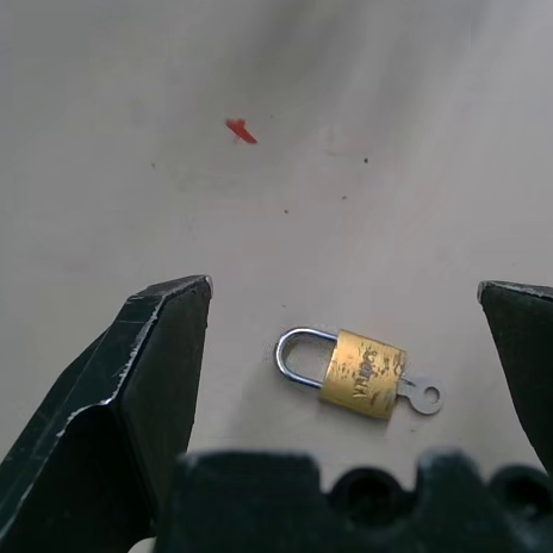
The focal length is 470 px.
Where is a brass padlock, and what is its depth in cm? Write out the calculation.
Pixel: (356, 371)
Endpoints: (277, 346), (440, 400)
Size in pixels = sqrt((440 - 277)**2 + (400 - 346)**2) = 172 px
Real size ~ 5.5 cm
Depth = focal length * real size / size in pixels = 470 * 5.5 / 172 = 15.0 cm
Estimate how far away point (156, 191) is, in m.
0.17
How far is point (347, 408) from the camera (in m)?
0.15
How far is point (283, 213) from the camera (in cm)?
17.4
